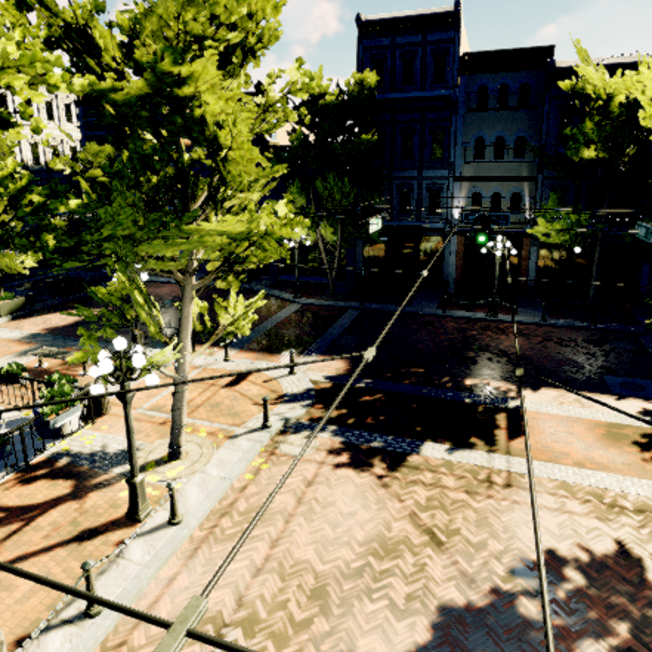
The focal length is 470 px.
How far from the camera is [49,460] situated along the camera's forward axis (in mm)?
11644

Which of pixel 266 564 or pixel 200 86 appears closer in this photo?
pixel 200 86

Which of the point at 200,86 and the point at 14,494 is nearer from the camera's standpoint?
the point at 200,86

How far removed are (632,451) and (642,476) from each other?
1.03 metres

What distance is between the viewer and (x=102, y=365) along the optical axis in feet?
27.2

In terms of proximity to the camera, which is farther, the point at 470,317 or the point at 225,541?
the point at 470,317

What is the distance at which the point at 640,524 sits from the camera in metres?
9.60

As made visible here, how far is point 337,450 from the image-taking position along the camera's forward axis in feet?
39.7

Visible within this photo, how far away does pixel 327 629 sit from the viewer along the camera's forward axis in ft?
25.2

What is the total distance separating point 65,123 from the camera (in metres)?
33.4

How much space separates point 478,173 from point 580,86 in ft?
21.5

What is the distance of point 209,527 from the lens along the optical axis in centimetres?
970

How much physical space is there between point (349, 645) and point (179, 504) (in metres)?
4.38

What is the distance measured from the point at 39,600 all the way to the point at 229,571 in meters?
2.97

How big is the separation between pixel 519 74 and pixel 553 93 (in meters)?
1.90

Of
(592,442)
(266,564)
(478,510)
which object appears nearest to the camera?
(266,564)

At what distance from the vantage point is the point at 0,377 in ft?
46.0

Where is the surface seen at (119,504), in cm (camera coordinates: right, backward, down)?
(-423, -1016, 359)

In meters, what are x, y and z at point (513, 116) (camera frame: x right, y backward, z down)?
(9.39, -22.59, -10.56)

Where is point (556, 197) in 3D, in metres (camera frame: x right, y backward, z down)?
(10.17, -20.28, -5.74)

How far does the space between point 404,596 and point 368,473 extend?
10.5ft

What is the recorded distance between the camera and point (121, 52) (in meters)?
7.12

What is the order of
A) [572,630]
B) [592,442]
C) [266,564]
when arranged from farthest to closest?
[592,442]
[266,564]
[572,630]
